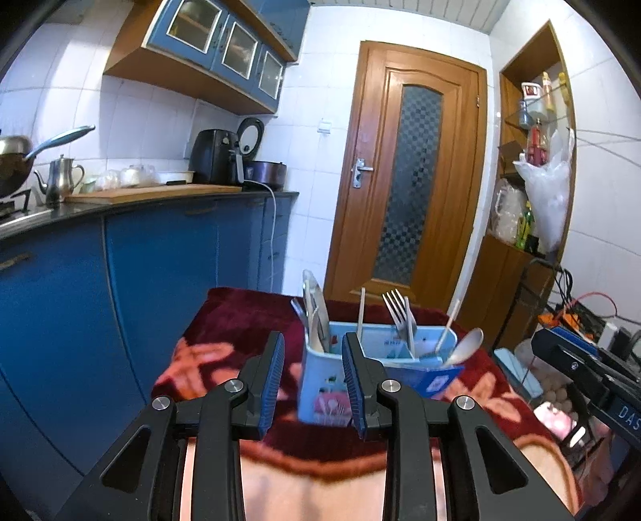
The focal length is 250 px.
When the point at (451, 148) and the point at (198, 393) are compared by camera distance, the farther is the point at (451, 148).
The distance from the camera to the point at (297, 351) exceeds that to the point at (244, 419) by 31 centimetres.
The estimated depth of the point at (419, 260) from the camera is 144 centimetres.
The depth of the point at (244, 392) is 7 centimetres.
Measured from the camera, the point at (329, 127) is 133 centimetres away.
